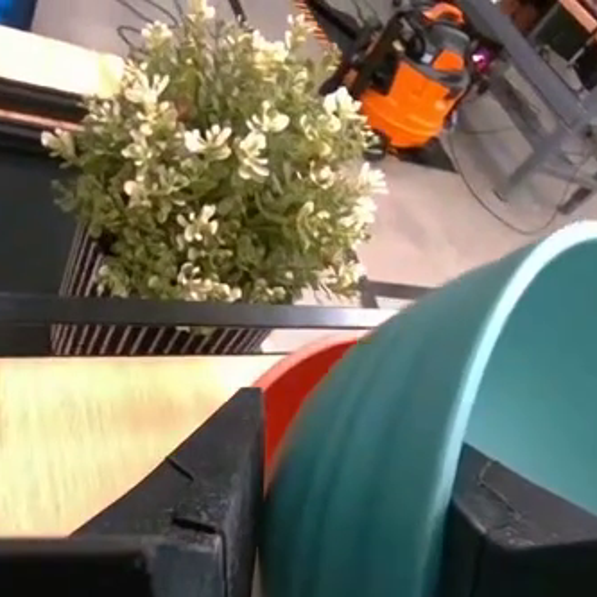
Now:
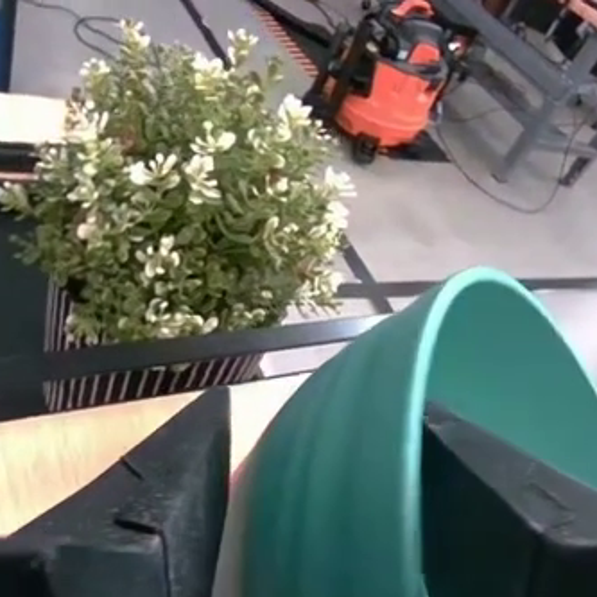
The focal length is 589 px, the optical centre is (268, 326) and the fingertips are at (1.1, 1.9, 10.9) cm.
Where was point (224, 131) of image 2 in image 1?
[279, 113]
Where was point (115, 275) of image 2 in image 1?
[151, 234]
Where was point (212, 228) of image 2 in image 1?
[249, 203]
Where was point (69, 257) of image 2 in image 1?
[107, 210]
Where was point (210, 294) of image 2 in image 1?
[238, 266]
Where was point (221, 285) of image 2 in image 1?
[249, 259]
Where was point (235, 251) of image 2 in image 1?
[267, 229]
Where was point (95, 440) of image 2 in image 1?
[119, 388]
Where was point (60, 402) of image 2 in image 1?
[69, 344]
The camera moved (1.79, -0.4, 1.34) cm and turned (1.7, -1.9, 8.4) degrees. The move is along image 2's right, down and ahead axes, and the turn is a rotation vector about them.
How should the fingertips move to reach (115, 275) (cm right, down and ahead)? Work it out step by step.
Same point in image 1: (151, 234)
Lens distortion: small
Without the rotation = (151, 234) rotated by (-1.7, 1.9, -8.4) degrees = (161, 269)
Parallax in x = 161 − 115 = 46 px
Pixels from centre = 161 − 268 = -107 px
Depth = (focal length × move right − pixels from centre × move ahead) ÷ parallax = (589 × 1.79 − (-107) × 1.34) ÷ 46 = (1054.31 − (-143.38)) ÷ 46 = 1197.69 ÷ 46 = 26.0 cm
Right of the camera = (x − centre x) × depth ÷ focal length = (115 − 268) × 26.0 ÷ 589 = -6.8 cm
Down from the camera = (y − centre y) × depth ÷ focal length = (275 − 326) × 26.0 ÷ 589 = -2.3 cm
Offset = (right, down, depth) − fingertips = (-6.8, -2.3, 26.0) − (1.1, 1.9, 10.9) = (-7.9, -4.2, 15.1) cm
Would the fingertips close on that exact spot? no
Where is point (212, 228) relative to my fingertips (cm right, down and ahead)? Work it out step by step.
Same point in image 1: (249, 203)
Lens distortion: small
Without the rotation = (249, 203) rotated by (-1.7, 1.9, -8.4) degrees = (252, 224)
Parallax in x = 252 − 212 = 40 px
Pixels from centre = 252 − 268 = -16 px
Depth = (focal length × move right − pixels from centre × move ahead) ÷ parallax = (589 × 1.79 − (-16) × 1.34) ÷ 40 = (1054.31 − (-21.44)) ÷ 40 = 1075.75 ÷ 40 = 26.9 cm
Right of the camera = (x − centre x) × depth ÷ focal length = (212 − 268) × 26.9 ÷ 589 = -2.6 cm
Down from the camera = (y − centre y) × depth ÷ focal length = (228 − 326) × 26.9 ÷ 589 = -4.5 cm
Offset = (right, down, depth) − fingertips = (-2.6, -4.5, 26.9) − (1.1, 1.9, 10.9) = (-3.7, -6.4, 16.0) cm
Would the fingertips close on that exact spot? no
